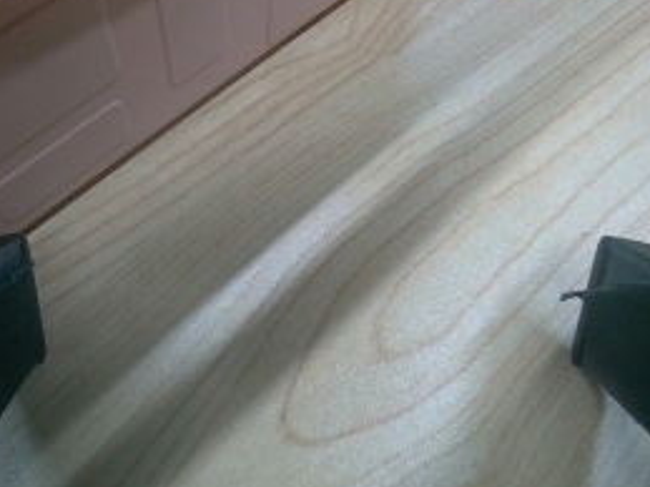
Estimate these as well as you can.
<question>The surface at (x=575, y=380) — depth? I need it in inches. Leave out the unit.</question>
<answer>3.9</answer>
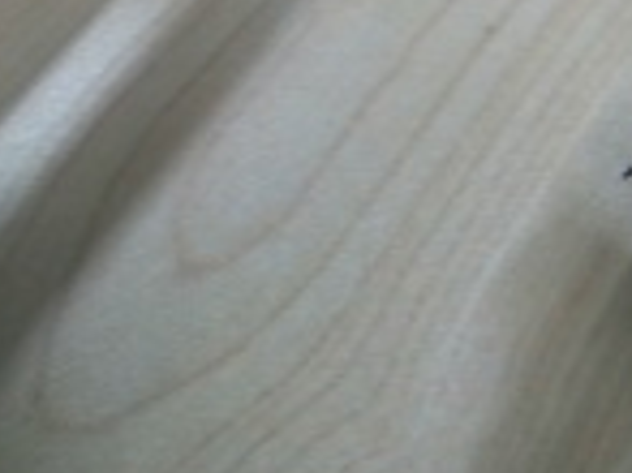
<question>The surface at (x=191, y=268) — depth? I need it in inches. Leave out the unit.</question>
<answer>4.0</answer>
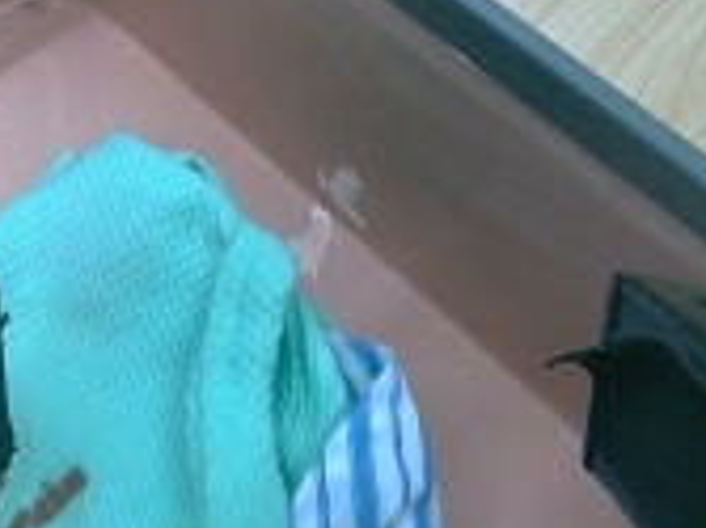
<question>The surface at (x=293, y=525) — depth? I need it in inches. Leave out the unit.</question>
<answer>6.4</answer>
